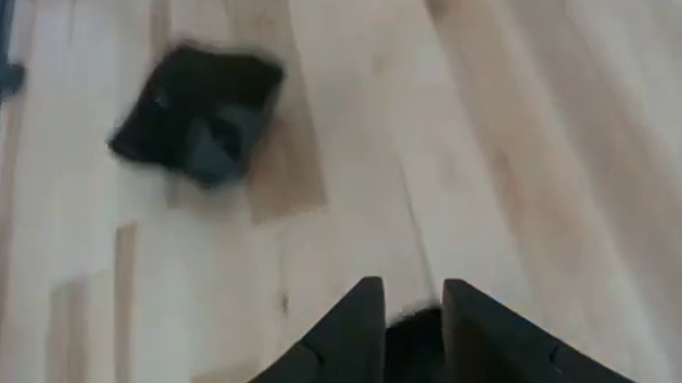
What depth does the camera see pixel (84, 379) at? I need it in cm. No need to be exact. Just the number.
27
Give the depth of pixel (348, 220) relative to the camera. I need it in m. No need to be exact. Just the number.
0.27
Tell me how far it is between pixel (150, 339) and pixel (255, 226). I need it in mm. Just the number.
80
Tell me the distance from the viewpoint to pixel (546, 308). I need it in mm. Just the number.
229
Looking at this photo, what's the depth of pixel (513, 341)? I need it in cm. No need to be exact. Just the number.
7
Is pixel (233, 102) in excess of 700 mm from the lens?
no
